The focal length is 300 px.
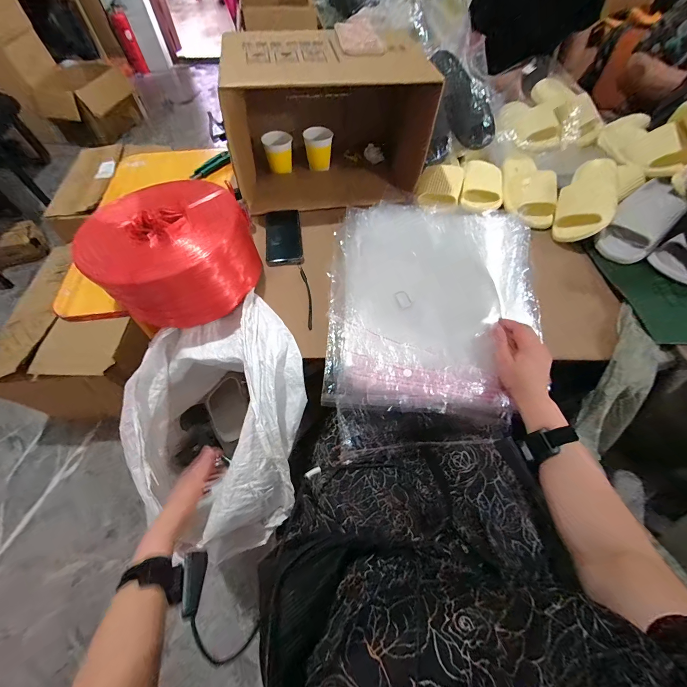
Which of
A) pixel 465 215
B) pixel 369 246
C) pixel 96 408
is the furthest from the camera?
pixel 96 408

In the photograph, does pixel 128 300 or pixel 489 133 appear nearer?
pixel 128 300

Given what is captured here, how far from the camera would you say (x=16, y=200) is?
1.771m

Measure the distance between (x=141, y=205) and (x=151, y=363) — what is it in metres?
0.291

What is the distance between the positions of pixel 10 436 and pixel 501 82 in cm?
224.7

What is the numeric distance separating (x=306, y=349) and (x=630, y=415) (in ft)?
2.201

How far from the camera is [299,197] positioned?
0.755 meters

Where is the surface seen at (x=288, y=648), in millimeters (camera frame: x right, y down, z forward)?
(-58, 324, 322)

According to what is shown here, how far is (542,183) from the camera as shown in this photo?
28.97 inches

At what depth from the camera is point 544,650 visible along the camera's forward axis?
0.211m

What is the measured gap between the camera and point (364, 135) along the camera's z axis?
0.834 metres

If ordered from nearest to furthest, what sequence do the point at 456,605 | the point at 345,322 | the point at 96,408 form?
the point at 456,605 → the point at 345,322 → the point at 96,408

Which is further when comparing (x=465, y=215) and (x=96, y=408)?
(x=96, y=408)

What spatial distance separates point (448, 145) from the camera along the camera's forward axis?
0.804 meters

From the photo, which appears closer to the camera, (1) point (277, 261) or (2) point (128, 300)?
(2) point (128, 300)

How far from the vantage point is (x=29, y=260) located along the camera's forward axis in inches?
60.73

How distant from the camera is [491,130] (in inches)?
30.85

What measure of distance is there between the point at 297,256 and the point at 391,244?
198 millimetres

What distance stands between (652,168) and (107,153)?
186.7cm

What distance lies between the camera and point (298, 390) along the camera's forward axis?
0.524 meters

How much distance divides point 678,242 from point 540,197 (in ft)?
0.978

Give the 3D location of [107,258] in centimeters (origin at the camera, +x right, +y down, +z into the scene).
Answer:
(-37.8, -13.6, 48.8)

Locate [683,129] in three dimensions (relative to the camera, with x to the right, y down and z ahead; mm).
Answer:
(784, -493, 701)
